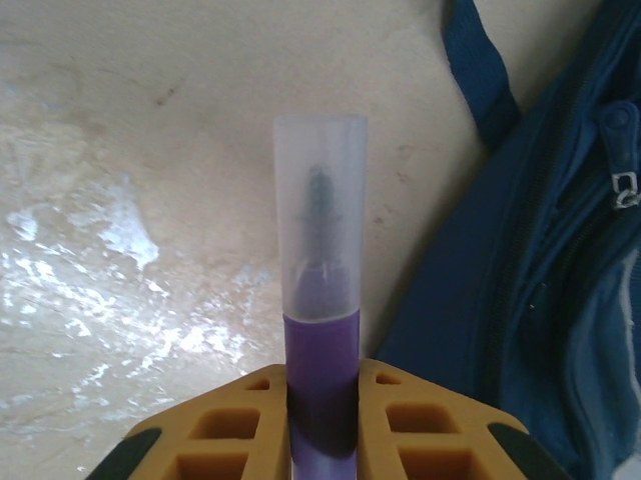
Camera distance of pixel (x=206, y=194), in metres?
0.149

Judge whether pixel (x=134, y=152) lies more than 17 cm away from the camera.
nope

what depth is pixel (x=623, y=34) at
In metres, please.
0.160

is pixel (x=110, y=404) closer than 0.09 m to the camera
nope

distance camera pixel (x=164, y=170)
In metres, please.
0.139

